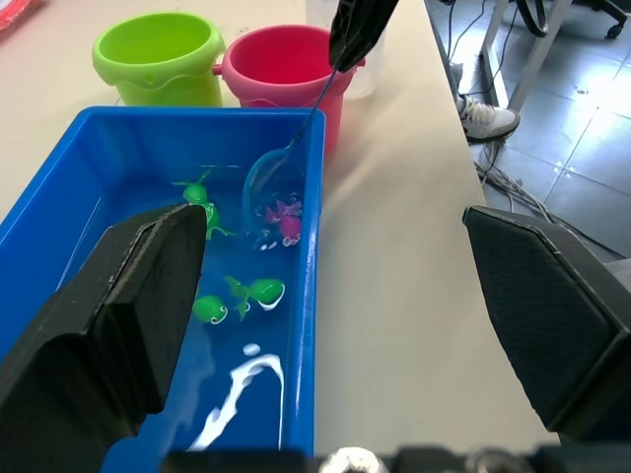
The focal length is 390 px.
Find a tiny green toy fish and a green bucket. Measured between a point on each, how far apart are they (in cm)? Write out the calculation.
Tiny green toy fish: at (266, 291), depth ≈ 25.7 cm
Green bucket: at (174, 66), depth ≈ 31.9 cm
Offset across the image ≈ 19.6 cm
Depth offset = 31.9 − 25.7 = 6.2 cm
Total distance = √(offset across the image² + depth offset²) = √(19.6² + 6.2²) = 20.6 cm
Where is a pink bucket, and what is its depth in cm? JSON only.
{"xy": [277, 66], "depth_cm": 36.3}
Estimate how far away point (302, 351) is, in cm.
19.0
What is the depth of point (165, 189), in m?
0.336
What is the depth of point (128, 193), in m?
0.334
